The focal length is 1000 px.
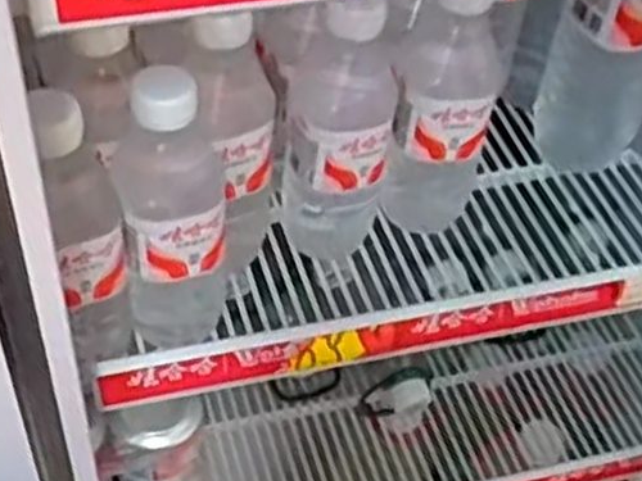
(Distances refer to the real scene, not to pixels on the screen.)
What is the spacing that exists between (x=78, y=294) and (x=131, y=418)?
0.16 meters

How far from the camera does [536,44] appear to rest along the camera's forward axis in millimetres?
701

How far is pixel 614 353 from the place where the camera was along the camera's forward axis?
0.91m

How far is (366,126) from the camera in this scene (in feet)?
1.89

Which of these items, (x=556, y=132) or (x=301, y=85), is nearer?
(x=301, y=85)

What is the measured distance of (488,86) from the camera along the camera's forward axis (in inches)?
23.80

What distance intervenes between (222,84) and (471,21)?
0.470 feet

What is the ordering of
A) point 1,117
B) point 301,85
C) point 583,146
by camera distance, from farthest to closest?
point 583,146, point 301,85, point 1,117

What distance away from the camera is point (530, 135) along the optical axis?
73.1 centimetres

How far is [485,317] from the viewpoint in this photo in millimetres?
608

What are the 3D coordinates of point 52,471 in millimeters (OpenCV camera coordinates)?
(-140, 120, 500)

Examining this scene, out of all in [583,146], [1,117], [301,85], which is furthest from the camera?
[583,146]

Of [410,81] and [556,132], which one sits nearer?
[410,81]

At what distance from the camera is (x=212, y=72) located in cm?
53.6

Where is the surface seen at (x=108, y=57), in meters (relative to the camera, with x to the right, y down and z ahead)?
(-0.112, -0.095, 0.525)

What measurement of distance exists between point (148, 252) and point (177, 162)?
0.166ft

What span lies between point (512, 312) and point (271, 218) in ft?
0.53

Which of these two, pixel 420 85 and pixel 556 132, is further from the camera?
pixel 556 132

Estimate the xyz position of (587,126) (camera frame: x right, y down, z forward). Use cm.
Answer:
(17.4, -7.4, 68.5)

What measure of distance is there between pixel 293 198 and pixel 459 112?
0.356ft

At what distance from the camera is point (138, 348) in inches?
22.79

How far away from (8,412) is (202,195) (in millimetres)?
147

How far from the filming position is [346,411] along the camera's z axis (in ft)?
2.81
